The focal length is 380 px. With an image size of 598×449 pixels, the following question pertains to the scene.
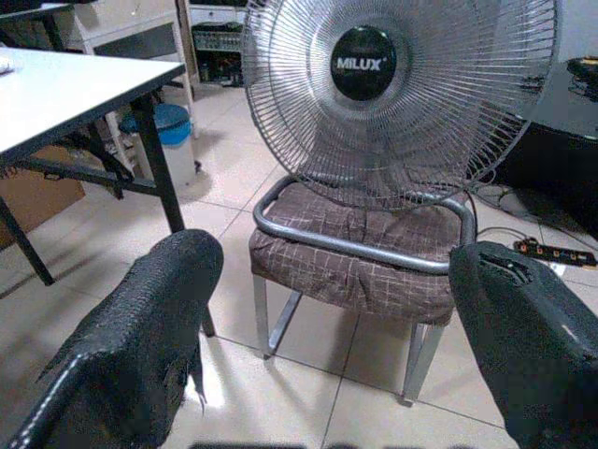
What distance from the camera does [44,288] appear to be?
1.145 metres

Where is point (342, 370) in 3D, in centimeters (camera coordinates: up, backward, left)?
(-35.1, -91.6, -9.6)

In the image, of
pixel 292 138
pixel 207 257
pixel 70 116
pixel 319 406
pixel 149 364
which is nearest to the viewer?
pixel 149 364

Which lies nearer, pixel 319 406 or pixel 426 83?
pixel 426 83

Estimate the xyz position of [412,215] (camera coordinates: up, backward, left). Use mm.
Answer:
(20, -743, -216)

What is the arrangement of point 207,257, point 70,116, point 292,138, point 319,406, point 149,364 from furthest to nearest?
1. point 319,406
2. point 292,138
3. point 70,116
4. point 207,257
5. point 149,364

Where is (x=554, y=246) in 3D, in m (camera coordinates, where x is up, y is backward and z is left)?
(-0.070, -1.289, -0.864)

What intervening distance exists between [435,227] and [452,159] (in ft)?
0.648

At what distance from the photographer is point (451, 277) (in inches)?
3.86

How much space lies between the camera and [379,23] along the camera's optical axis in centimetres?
49.1

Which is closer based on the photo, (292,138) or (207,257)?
(207,257)

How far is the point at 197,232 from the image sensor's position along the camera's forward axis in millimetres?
94

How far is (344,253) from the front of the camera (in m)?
0.676

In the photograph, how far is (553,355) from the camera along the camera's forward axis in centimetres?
6.3

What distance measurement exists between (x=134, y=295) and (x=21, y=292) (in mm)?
1362

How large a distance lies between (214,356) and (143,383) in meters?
0.971

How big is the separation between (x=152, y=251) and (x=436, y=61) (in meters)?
0.500

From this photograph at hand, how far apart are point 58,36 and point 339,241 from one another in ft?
3.701

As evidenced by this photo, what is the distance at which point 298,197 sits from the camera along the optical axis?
0.787 metres

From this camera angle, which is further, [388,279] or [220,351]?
[220,351]

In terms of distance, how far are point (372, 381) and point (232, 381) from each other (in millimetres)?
335

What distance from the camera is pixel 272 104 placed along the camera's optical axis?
617 millimetres

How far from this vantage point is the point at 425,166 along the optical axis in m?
0.569
